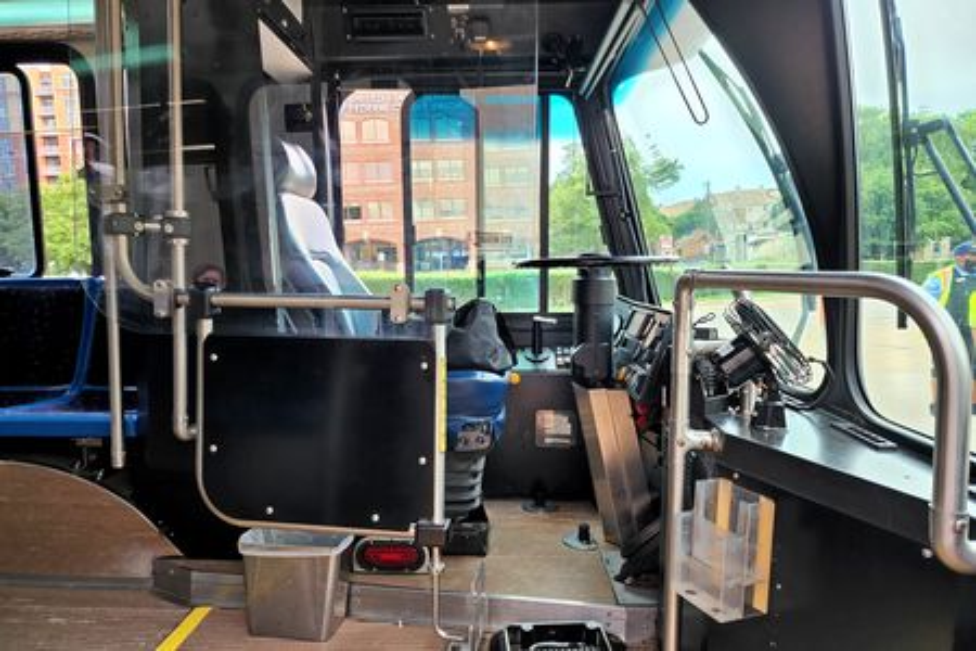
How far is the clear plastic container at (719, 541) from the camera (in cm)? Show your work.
Opposite edges: (728, 479), (719, 622)
Physical size ≈ 32.9 cm
Size in the image = √((728 - 719)² + (622 - 479)²) = 143 px
Focal length ≈ 640 px
Depth = focal length · physical size / size in the image = 640 · 32.9 / 143 = 147.2 cm
